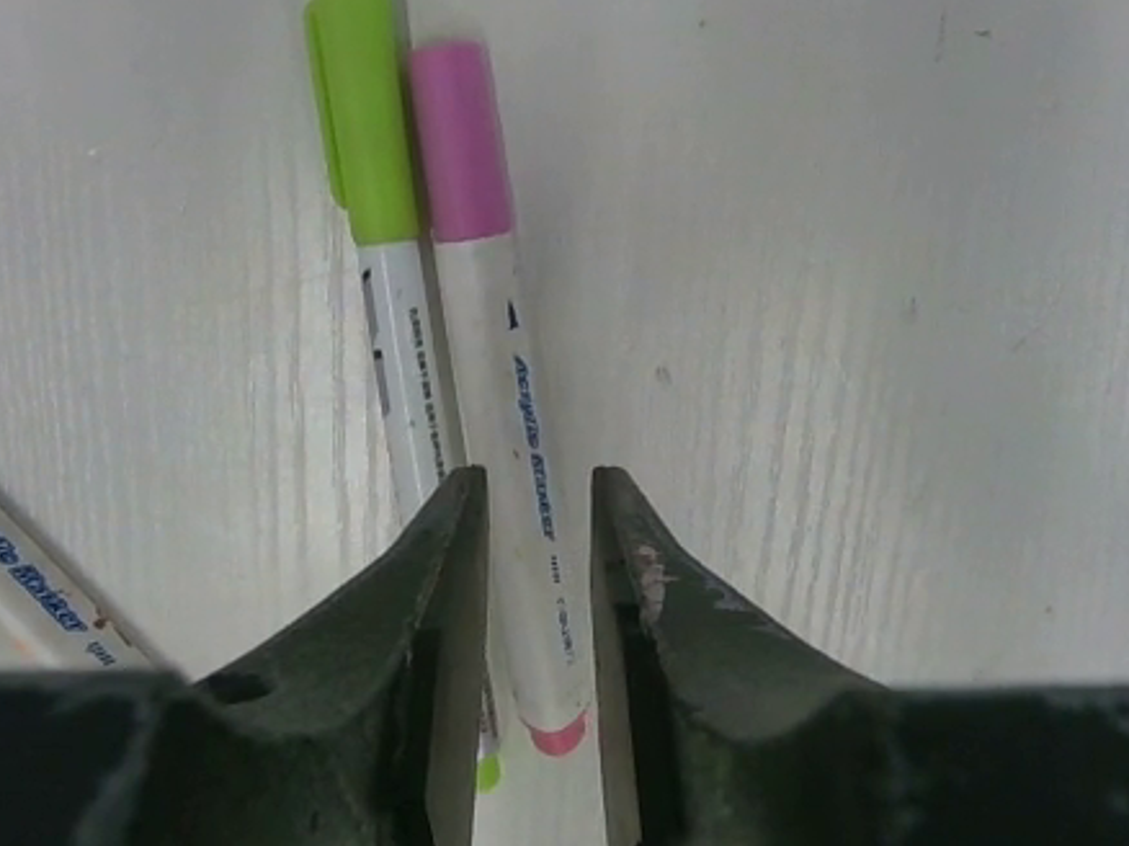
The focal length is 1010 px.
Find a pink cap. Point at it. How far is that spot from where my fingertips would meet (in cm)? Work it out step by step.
Where the fingertips would meet: pixel (535, 489), depth ≈ 14.9 cm
Pink cap: pixel (460, 143), depth ≈ 15.8 cm
Forward = object depth - fingertip depth = 15.8 - 14.9 = 0.9 cm
Right of the fingertips ≈ -1.2 cm
Down from the fingertips ≈ -5.3 cm
Distance = sqrt(forward^2 + right^2 + down^2) = sqrt(0.9^2 + (-1.2)^2 + (-5.3)^2) = 5.5 cm
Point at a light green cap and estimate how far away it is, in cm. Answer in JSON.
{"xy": [362, 104], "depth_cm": 15.6}
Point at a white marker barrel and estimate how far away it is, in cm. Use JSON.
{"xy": [516, 401], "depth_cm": 16.9}
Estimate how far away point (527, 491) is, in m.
0.172
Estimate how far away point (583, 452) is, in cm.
17.6
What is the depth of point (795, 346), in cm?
17.2
